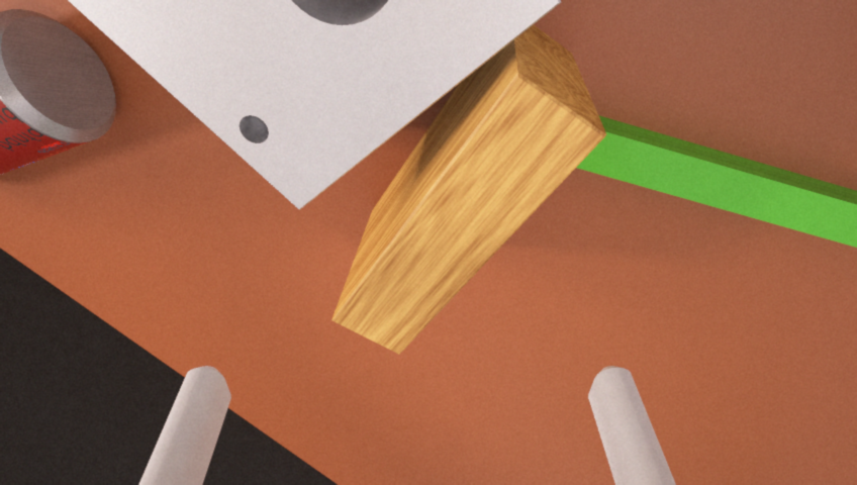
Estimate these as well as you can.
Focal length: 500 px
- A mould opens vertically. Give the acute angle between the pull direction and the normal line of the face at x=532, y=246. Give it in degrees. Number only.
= 0
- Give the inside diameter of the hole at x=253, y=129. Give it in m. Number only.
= 0.009
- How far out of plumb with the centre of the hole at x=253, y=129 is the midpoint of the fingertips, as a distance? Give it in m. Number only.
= 0.064
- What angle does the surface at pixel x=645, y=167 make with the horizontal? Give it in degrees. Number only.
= 0
